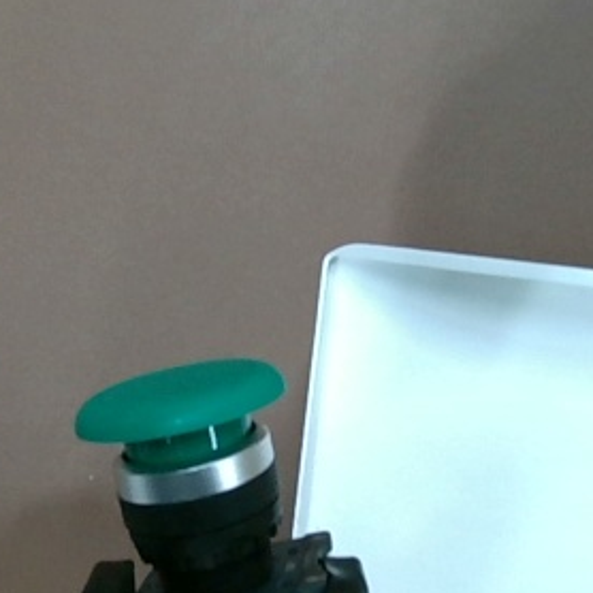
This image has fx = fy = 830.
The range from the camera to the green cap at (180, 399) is 0.14 metres.
